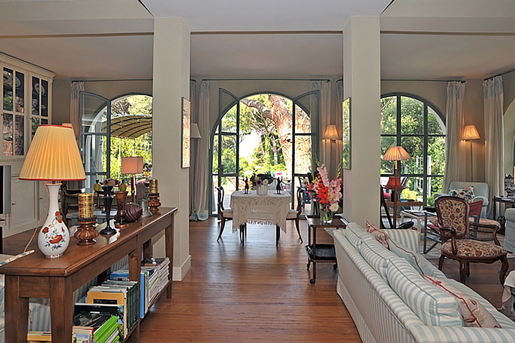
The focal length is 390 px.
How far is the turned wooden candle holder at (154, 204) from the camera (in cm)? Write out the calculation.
Edge pixels: (150, 193), (154, 213)
True size ~ 20.0 cm
Size in pixels = sqrt((154 - 150)**2 + (213 - 193)**2) = 20 px
Depth = focal length * true size / size in pixels = 390 * 20.0 / 20 = 390.0 cm
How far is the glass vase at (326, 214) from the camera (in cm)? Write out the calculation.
Edge pixels: (325, 206), (325, 223)
True size ~ 19.2 cm
Size in pixels = 223 - 206 = 17 px
Depth = focal length * true size / size in pixels = 390 * 19.2 / 17 = 440.5 cm
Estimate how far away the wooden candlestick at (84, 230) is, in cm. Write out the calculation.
Edge pixels: (86, 218), (86, 245)
True size ~ 16.6 cm
Size in pixels = 245 - 218 = 27 px
Depth = focal length * true size / size in pixels = 390 * 16.6 / 27 = 239.8 cm
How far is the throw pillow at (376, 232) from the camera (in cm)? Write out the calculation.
Edge pixels: (367, 220), (389, 248)
True size ~ 30.9 cm
Size in pixels = sqrt((389 - 367)**2 + (248 - 220)**2) = 36 px
Depth = focal length * true size / size in pixels = 390 * 30.9 / 36 = 334.8 cm
